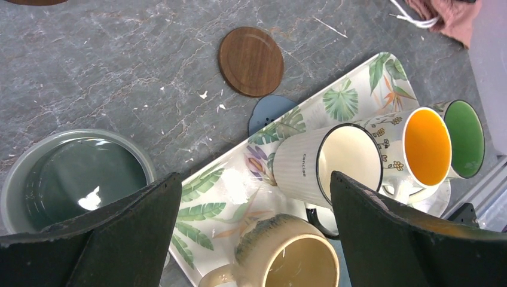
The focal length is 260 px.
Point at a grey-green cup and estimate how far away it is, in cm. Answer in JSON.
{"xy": [108, 156], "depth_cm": 25.6}
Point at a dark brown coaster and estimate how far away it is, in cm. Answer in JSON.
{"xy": [250, 59], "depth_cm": 32.5}
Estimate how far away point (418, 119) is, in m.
0.29
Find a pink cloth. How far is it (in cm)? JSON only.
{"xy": [458, 12], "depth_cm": 51.9}
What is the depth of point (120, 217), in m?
0.08
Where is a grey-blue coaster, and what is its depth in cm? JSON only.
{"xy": [273, 106], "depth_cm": 34.0}
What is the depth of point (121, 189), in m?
0.26
